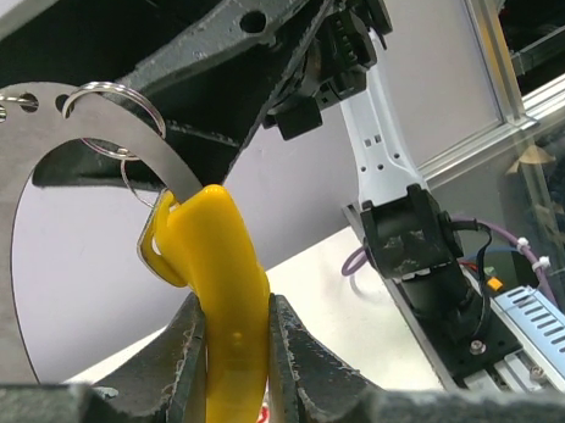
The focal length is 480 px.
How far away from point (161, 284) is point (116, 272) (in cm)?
8.0

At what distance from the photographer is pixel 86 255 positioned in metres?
0.779

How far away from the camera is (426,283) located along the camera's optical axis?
1.588 feet

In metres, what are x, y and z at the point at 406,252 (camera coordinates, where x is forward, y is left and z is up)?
(0.454, -0.115, -0.039)

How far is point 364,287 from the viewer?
628mm

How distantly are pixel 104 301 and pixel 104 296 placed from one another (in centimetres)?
1.0

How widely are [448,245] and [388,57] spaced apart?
0.368 meters

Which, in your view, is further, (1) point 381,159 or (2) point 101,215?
(2) point 101,215

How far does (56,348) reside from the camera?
0.856 metres

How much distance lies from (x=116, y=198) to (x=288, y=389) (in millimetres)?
712

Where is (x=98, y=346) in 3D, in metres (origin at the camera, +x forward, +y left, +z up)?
(0.864, 0.349, -0.256)

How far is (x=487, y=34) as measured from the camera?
0.718 metres

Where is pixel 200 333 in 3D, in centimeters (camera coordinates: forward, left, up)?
(10.7, 1.9, -2.8)

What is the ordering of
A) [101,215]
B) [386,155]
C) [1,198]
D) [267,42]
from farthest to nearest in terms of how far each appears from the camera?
[101,215] > [386,155] > [267,42] > [1,198]

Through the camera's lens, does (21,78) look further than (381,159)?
No

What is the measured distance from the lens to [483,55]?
0.737m

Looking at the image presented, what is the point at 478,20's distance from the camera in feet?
2.323

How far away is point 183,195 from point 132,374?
2.06 inches

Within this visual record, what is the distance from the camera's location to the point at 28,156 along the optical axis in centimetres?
11.2

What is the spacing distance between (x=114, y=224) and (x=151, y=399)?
29.14 inches

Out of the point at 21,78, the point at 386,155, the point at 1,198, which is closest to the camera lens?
the point at 1,198

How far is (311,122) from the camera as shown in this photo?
11.96 inches

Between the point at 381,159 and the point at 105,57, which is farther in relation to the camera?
the point at 381,159
